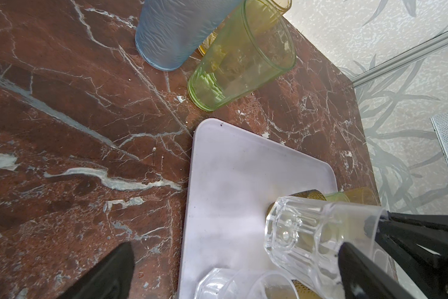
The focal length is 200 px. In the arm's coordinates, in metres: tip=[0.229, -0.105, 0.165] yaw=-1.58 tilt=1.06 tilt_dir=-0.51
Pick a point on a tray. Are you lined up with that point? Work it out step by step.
Tray: pixel (246, 169)
Spot straight below the gripper: (136, 242)
Gap right in the picture: about 0.147 m
Gap up in the picture: about 0.095 m
Picture right, in the arm's axes = (cos(yaw), sin(yaw)) = (cos(-1.58), sin(-1.58)) = (-0.009, -1.000)
Picture up, in the arm's axes = (-sin(yaw), cos(yaw)) = (1.000, -0.009)
Move = gap right * picture right + gap up * picture up = 0.147 * (-0.009, -1.000) + 0.095 * (1.000, -0.009) = (0.094, -0.148) m
Target = tip + move = (0.229, -0.105) + (0.094, -0.148) = (0.323, -0.253) m
Distance to move = sqrt(0.094^2 + (-0.148)^2) = 0.175 m
Lined up (within 0.02 m)? 0.175 >= 0.02, so no
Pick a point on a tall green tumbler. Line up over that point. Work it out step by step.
Tall green tumbler: pixel (249, 55)
Spot straight below the gripper: (136, 242)
Gap right in the picture: about 0.041 m
Gap up in the picture: about 0.159 m
Picture right, in the arm's axes = (cos(yaw), sin(yaw)) = (cos(-1.58), sin(-1.58)) = (-0.009, -1.000)
Picture up, in the arm's axes = (-sin(yaw), cos(yaw)) = (1.000, -0.009)
Move = gap right * picture right + gap up * picture up = 0.041 * (-0.009, -1.000) + 0.159 * (1.000, -0.009) = (0.159, -0.042) m
Target = tip + move = (0.229, -0.105) + (0.159, -0.042) = (0.388, -0.147) m
Distance to move = sqrt(0.159^2 + (-0.042)^2) = 0.164 m
Lined up before the move (within 0.02 m)? 0.164 >= 0.02, so no
